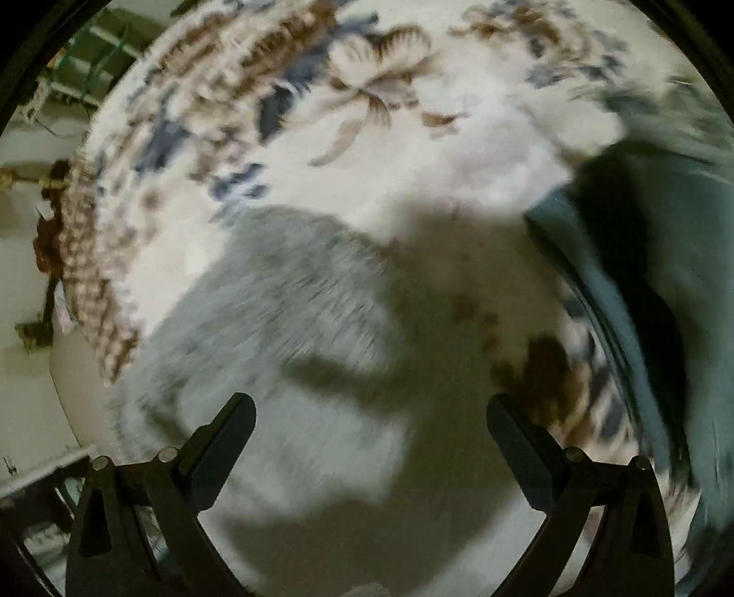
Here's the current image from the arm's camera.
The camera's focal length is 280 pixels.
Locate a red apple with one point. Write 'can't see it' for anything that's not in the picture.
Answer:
can't see it
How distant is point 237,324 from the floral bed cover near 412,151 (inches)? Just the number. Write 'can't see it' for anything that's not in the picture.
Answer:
5.8
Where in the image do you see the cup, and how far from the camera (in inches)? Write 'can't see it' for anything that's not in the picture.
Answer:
can't see it
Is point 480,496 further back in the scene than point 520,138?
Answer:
Yes.
